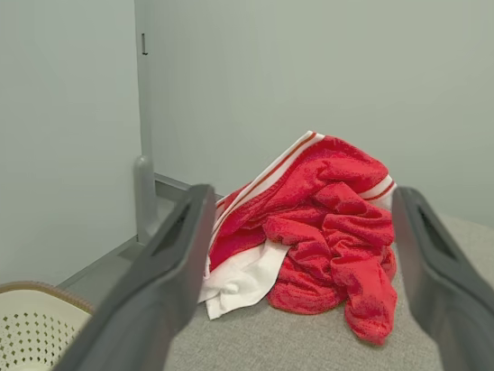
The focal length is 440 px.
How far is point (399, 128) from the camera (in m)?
0.823
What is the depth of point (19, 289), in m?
0.620
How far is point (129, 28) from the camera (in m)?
0.684
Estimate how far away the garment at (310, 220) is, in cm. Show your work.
Physical size ≈ 15.2 cm
Edges: (296, 311), (325, 135)
Size in the image = sqrt((325 - 296)^2 + (311 - 135)^2) = 178 px
Distance = focal length * physical size / size in the image = 440 * 15.2 / 178 = 37.6 cm
